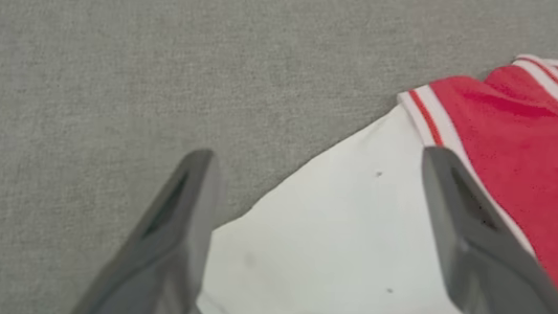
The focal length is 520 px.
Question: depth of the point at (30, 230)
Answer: Approximately 8.9 inches

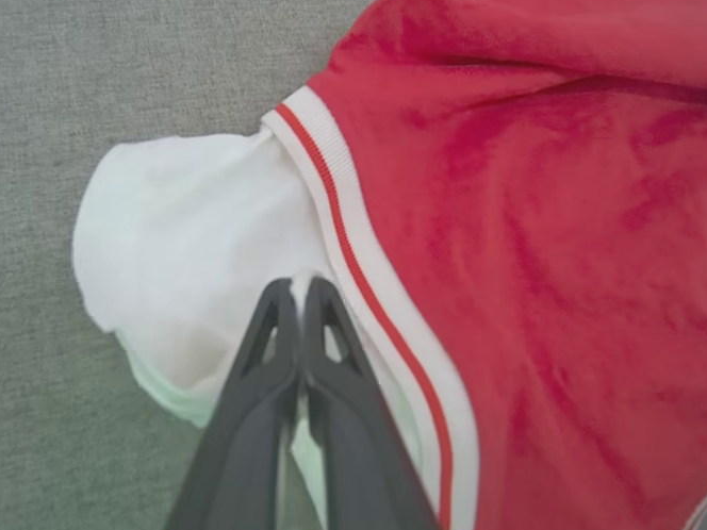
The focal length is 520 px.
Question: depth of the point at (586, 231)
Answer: Approximately 6.7 inches

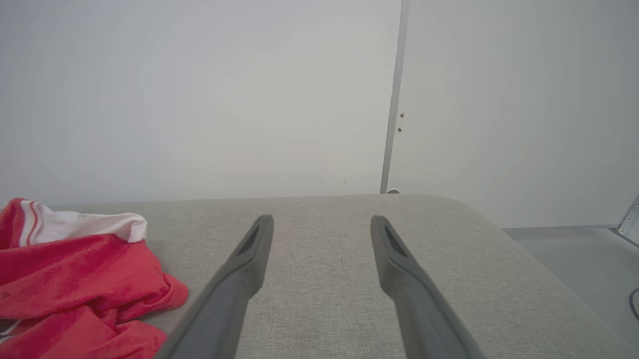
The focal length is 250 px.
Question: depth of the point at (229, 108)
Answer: Approximately 21.7 inches

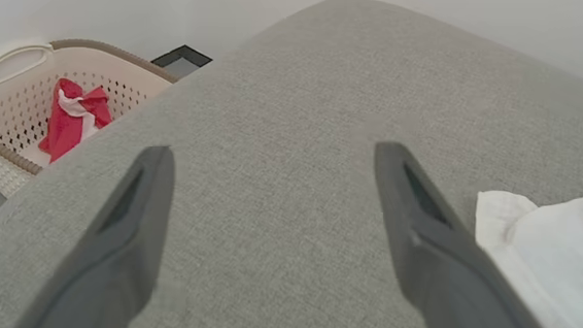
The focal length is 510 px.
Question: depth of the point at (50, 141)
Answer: Approximately 29.1 inches

